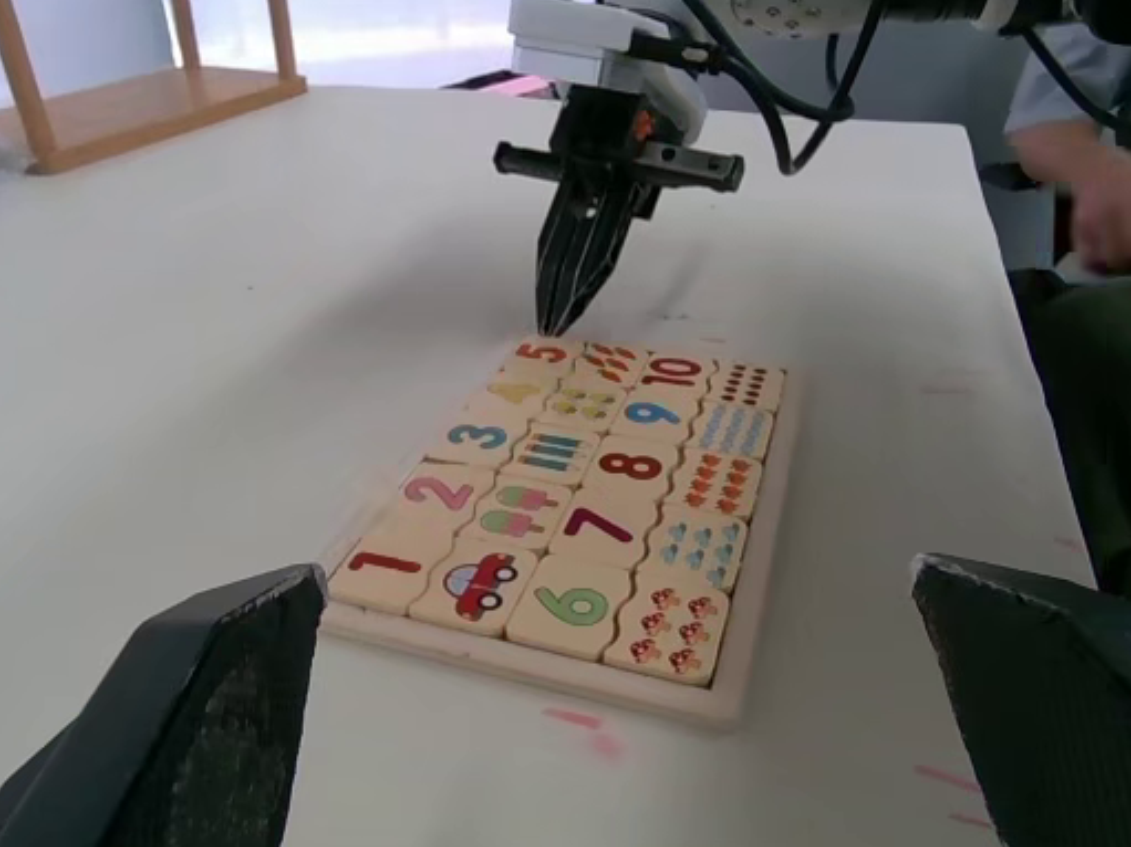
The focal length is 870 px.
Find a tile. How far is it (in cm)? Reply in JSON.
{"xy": [567, 611], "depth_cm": 23.9}
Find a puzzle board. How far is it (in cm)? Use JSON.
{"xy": [576, 542], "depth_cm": 26.4}
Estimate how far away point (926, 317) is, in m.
0.415
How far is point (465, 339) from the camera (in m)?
0.385
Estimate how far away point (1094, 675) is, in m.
0.069
